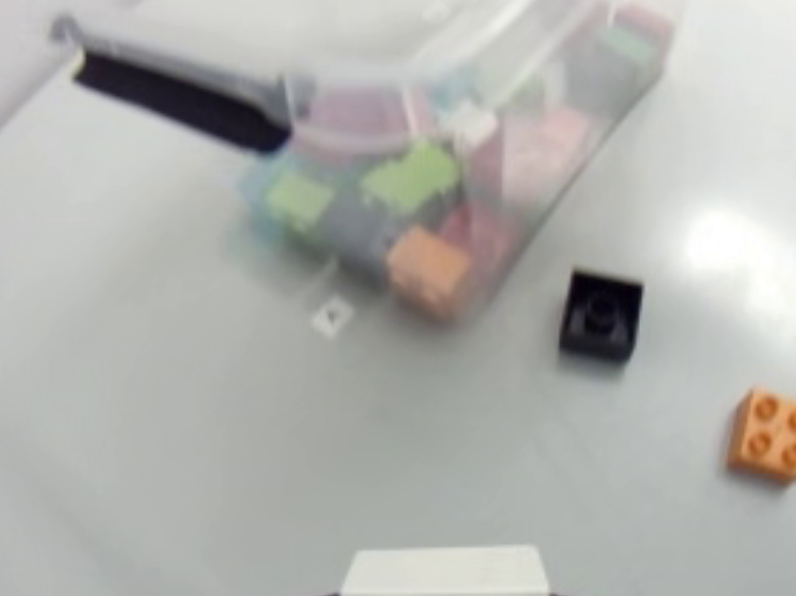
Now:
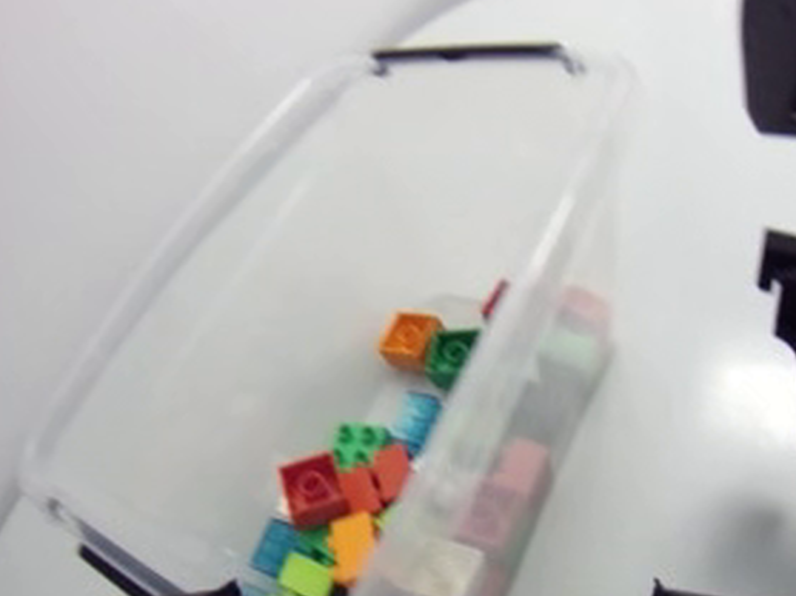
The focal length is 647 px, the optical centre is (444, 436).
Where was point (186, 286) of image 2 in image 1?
out of view
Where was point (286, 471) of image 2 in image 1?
hidden
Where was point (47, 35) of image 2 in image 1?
out of view
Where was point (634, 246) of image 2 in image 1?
out of view
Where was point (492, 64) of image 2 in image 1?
out of view
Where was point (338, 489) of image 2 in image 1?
hidden
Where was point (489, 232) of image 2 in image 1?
out of view
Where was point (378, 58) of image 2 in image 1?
out of view
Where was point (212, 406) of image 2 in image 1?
out of view
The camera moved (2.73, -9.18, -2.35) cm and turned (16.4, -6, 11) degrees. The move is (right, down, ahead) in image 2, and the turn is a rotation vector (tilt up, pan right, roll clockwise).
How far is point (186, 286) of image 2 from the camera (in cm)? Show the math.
Match in image 1: out of view, so can't triangulate
Estimated depth ≈ 28.7 cm
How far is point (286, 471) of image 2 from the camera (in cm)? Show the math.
Match in image 1: hidden, so can't triangulate
Estimated depth ≈ 33.7 cm
